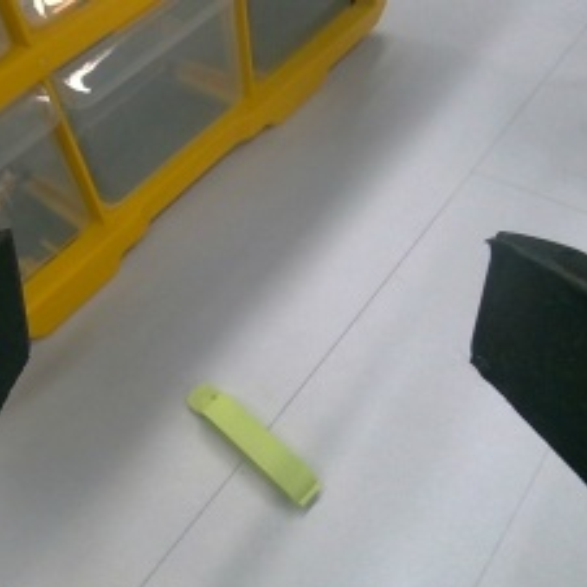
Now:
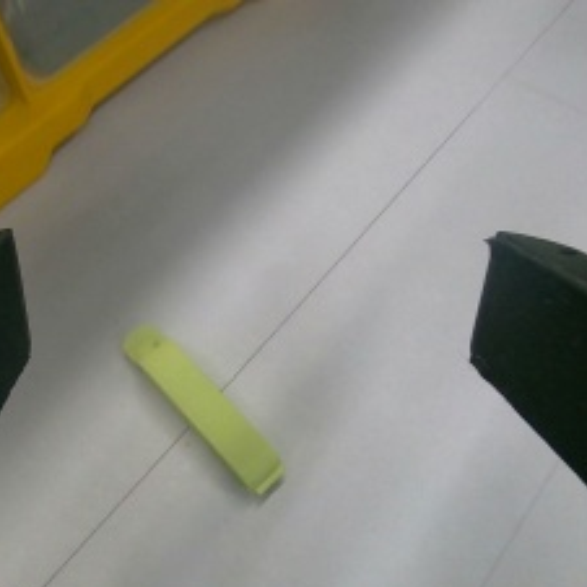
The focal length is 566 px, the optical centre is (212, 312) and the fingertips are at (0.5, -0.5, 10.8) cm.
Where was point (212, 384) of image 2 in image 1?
[260, 424]
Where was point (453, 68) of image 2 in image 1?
[429, 170]
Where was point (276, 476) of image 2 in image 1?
[314, 491]
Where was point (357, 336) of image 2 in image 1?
[370, 381]
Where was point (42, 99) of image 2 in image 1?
[114, 219]
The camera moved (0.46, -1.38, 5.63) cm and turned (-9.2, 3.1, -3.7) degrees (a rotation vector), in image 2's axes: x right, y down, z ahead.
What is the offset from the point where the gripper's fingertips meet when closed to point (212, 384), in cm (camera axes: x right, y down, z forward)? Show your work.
Match in image 1: (260, 424)
Lens distortion: small
Corrected for the turn = (260, 424) rotated by (9.2, -3.1, 3.7) degrees = (224, 333)
Shift in y = 333 - 384 = -51 px
Pixels from centre = 333 - 312 = 21 px
Depth = (focal length × move down - pixels from centre × move ahead) / shift = (566 × (-1.38) - 21 × 5.63) / (-51) = (-781.08 - 118.23) / (-51) = -899.31 / (-51) = 17.6 cm
Right of the camera = (x - centre x) × depth / focal length = (212 - 212) × 17.6 / 566 = 0.0 cm
Down from the camera = (y - centre y) × depth / focal length = (384 - 312) × 17.6 / 566 = 2.2 cm
Offset = (right, down, depth) - fingertips = (0.0, 2.2, 17.6) - (0.5, -0.5, 10.8) = (-0.5, 2.7, 6.8) cm
Between the fingers? no
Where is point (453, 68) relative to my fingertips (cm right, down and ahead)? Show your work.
Match in image 1: (429, 170)
Lens distortion: small
Corrected for the turn = (429, 170) rotated by (9.2, -3.1, 3.7) degrees = (417, 87)
Shift in x = 417 - 453 = -36 px
Pixels from centre = 417 - 212 = 205 px
Depth = (focal length × move right - pixels from centre × move ahead) / shift = (566 × 0.46 - 205 × 5.63) / (-36) = (260.36 - 1154.15) / (-36) = -893.79 / (-36) = 24.8 cm
Right of the camera = (x - centre x) × depth / focal length = (453 - 212) × 24.8 / 566 = 10.6 cm
Down from the camera = (y - centre y) × depth / focal length = (68 - 312) × 24.8 / 566 = -10.7 cm
Offset = (right, down, depth) - fingertips = (10.6, -10.7, 24.8) - (0.5, -0.5, 10.8) = (10.1, -10.2, 14.0) cm
Between the fingers? no
